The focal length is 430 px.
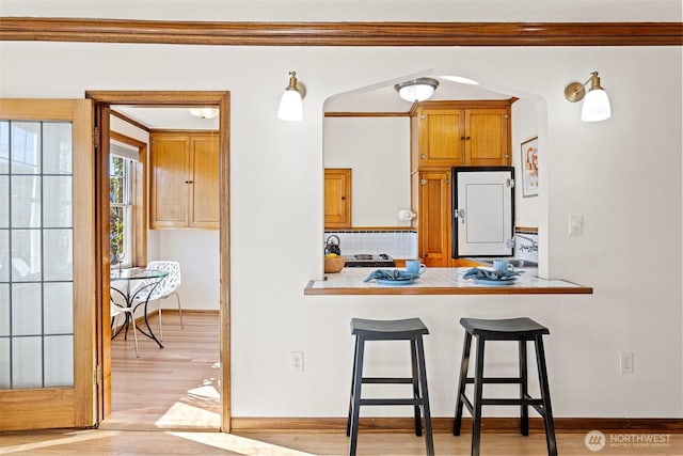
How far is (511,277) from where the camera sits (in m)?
2.56

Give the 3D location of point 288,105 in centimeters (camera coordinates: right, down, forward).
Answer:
(-29, -67, 234)

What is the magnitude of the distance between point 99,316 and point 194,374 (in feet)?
3.88

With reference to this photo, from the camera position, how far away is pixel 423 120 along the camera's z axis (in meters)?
4.62

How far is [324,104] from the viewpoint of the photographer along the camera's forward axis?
2617mm

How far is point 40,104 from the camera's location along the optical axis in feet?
8.06

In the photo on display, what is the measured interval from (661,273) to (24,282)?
379cm

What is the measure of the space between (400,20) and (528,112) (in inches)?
83.8

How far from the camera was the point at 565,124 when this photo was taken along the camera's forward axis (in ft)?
8.50

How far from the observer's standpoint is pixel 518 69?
2.60m

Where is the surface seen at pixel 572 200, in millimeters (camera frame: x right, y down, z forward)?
(1397, -168, 2594)

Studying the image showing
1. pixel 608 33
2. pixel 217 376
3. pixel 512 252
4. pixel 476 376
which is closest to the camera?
pixel 476 376

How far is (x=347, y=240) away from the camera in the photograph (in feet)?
17.4

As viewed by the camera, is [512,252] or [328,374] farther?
[512,252]

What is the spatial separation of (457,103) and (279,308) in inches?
123

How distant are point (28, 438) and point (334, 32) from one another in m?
2.92

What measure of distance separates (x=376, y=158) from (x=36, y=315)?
12.3 feet

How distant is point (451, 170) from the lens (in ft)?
15.0

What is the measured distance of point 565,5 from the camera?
2.32 m

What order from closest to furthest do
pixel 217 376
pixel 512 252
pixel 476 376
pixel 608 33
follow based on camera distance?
pixel 476 376, pixel 608 33, pixel 217 376, pixel 512 252

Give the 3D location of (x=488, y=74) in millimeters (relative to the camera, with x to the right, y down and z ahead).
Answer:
(890, -932, 2602)

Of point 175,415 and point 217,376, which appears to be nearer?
point 175,415

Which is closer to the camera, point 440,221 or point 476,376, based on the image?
point 476,376
